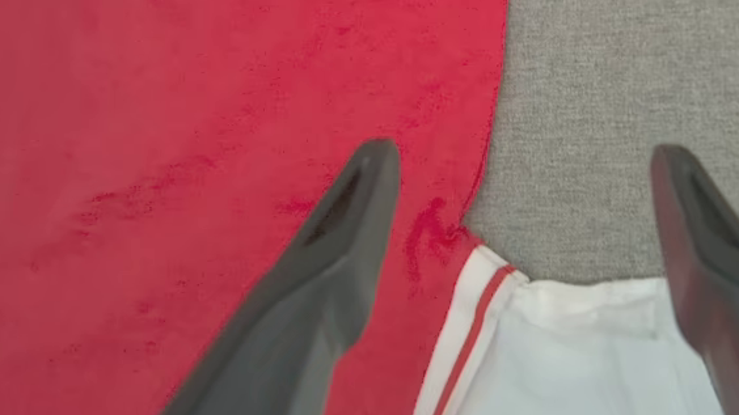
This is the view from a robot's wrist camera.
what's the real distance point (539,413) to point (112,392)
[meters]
Looks like 0.161 meters.
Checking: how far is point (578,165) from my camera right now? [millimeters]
203 millimeters.
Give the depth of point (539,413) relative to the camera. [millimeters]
It's 205 millimeters away.
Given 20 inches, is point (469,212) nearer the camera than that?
Yes.
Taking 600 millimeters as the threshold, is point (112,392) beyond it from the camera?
No.
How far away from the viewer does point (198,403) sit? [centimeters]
6.9 centimeters, roughly.
